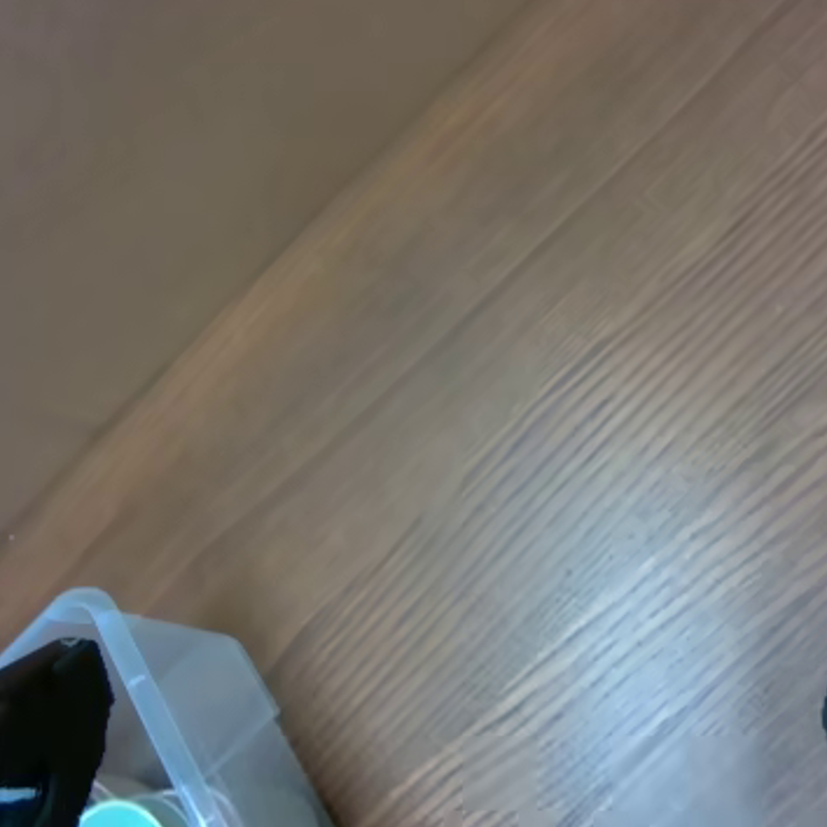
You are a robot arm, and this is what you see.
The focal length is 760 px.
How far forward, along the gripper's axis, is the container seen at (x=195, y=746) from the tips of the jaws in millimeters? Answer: Close to 203 mm.
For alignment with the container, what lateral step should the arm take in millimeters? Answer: That's 134 mm to the left.
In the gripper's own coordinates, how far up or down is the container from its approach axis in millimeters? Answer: About 245 mm down.
